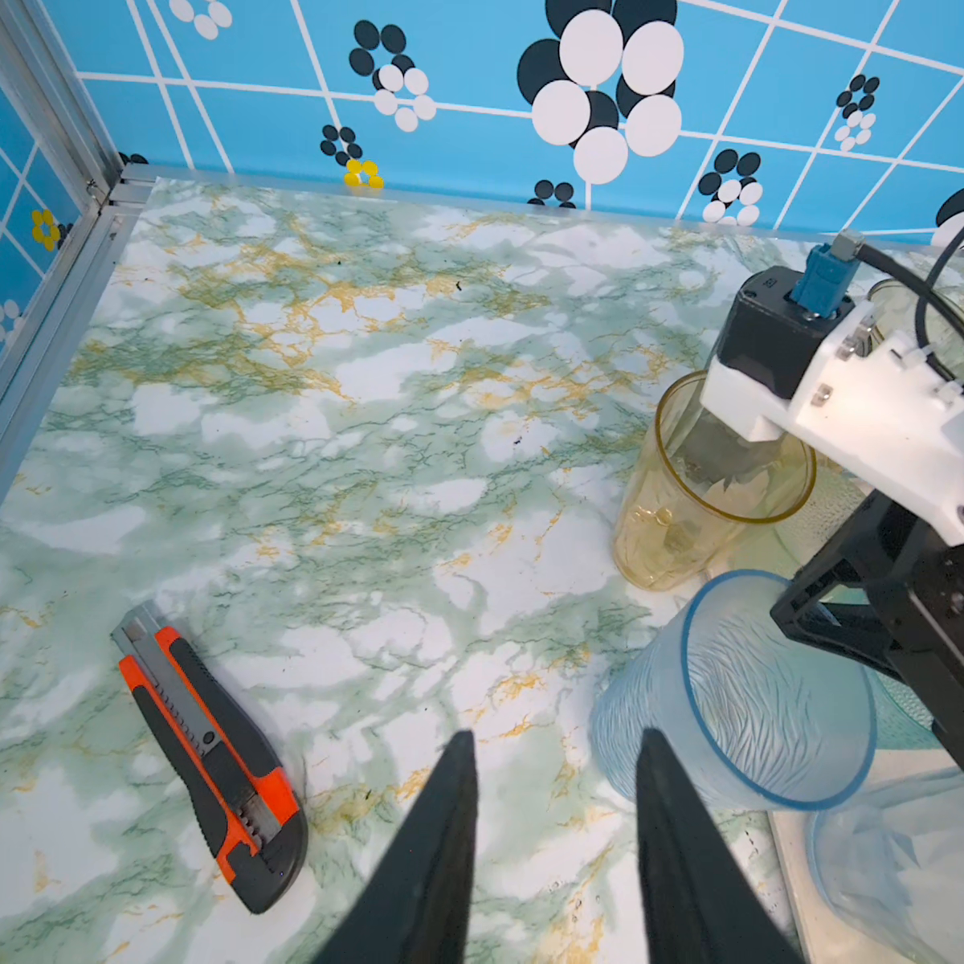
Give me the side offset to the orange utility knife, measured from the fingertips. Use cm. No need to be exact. left: 17 centimetres
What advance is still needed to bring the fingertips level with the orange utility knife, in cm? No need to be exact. about 12 centimetres
